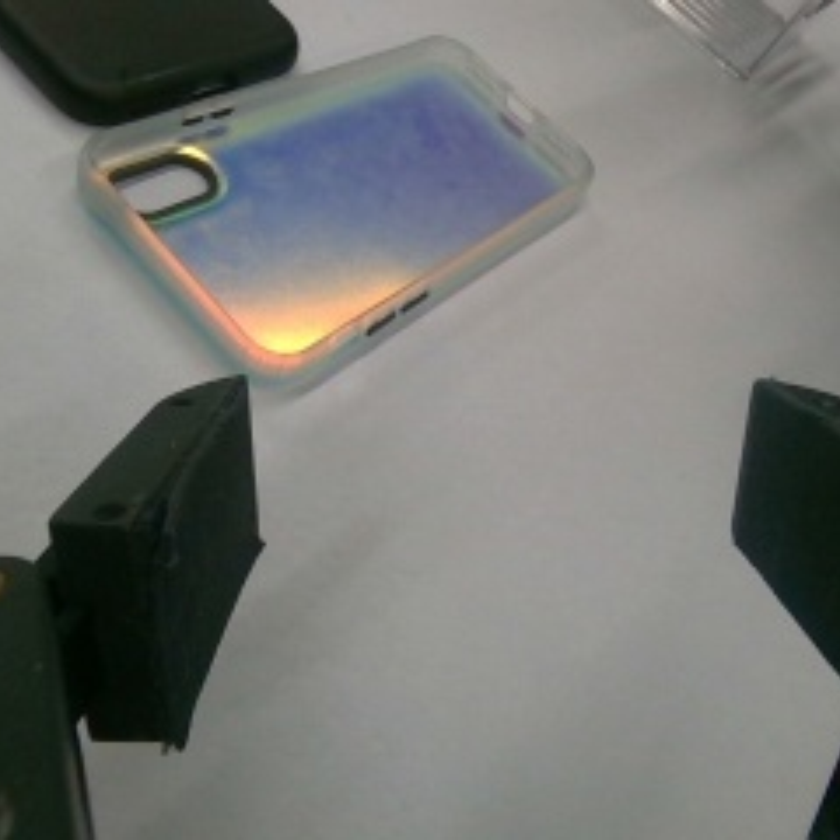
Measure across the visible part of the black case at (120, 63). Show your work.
Physical size ≈ 7.4 cm
Endpoints: (19, 63), (292, 63)
Size in the image = 292 - 19 = 273 px
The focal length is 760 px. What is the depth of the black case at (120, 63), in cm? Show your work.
Distance = focal length * physical size / size in the image = 760 * 7.4 / 273 = 20.6 cm
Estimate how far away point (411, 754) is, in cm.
14.4
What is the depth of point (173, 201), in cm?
18.8
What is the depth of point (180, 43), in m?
0.204
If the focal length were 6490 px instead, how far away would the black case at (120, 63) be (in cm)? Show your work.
Distance = focal length * physical size / size in the image = 6490 * 7.4 / 273 = 175.9 cm
